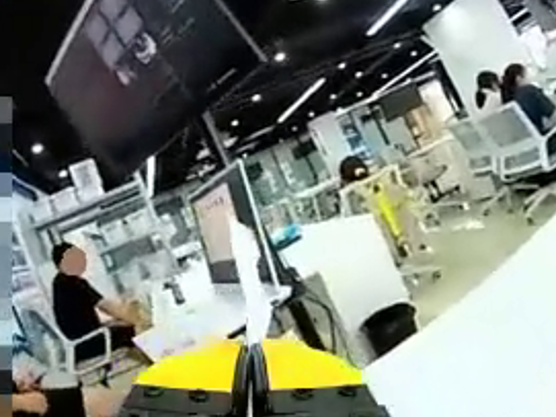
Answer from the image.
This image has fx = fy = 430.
Pixel 241,315 lies at roughly 2.4 ft from the camera.
A straight line from pixel 343,38 to pixel 429,381 would be 17.1 ft long.
The distance from pixel 374,224 to pixel 241,315 is 5.0 ft.
Pixel 347,208 and pixel 236,175 sit about 6.6 ft from each other.
The z-distance from the camera to pixel 374,224 is 7.0 ft.
In camera coordinates, pixel 343,38 has a depth of 16.8 ft.
